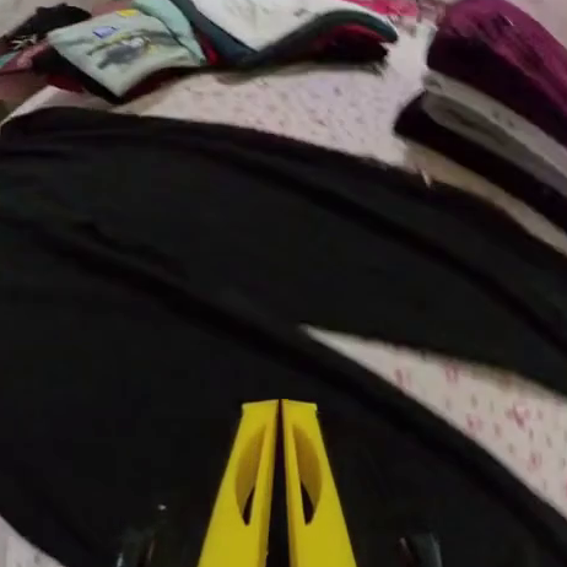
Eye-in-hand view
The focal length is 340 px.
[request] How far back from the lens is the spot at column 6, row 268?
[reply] Approximately 307 mm.
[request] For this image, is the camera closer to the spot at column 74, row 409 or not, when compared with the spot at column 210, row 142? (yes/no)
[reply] Yes.
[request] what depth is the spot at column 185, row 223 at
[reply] Approximately 332 mm.
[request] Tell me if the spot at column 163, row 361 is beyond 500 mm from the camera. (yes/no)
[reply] No.
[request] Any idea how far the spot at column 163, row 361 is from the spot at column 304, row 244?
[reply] Approximately 160 mm.
